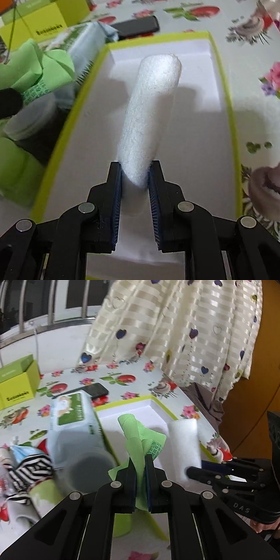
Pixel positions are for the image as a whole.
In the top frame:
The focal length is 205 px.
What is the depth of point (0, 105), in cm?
11.7
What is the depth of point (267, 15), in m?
0.23
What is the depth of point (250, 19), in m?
0.28
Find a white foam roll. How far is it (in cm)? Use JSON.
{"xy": [150, 115], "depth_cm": 11.2}
